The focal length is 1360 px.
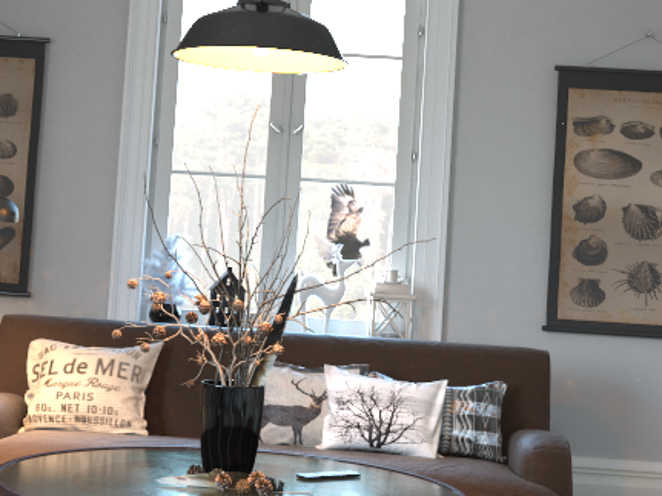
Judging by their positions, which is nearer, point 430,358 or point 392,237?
point 430,358

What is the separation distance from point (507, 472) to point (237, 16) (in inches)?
78.7

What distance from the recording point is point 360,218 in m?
5.94

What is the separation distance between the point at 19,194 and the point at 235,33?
2.56 metres

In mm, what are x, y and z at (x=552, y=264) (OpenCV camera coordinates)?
(938, 68, 5855)

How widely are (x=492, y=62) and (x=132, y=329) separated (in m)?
1.94

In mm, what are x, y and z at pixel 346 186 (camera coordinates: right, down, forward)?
(66, -269, 5947)

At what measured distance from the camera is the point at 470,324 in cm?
589

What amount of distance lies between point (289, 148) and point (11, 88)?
1.25 meters

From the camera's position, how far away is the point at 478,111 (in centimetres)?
590

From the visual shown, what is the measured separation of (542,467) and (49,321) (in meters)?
1.97

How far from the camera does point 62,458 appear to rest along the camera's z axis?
403cm

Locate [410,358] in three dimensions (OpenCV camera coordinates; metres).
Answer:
(0.30, 0.42, 5.28)

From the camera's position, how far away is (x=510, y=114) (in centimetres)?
589

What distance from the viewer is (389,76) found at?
595 centimetres

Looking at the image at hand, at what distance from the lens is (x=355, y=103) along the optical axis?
19.5 ft

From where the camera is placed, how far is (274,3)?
3.74 m

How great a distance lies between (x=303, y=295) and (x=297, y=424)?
828 millimetres

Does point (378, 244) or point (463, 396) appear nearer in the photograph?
point (463, 396)

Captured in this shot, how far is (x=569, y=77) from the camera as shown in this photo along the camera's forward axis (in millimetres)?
5847

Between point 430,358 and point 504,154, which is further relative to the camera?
point 504,154
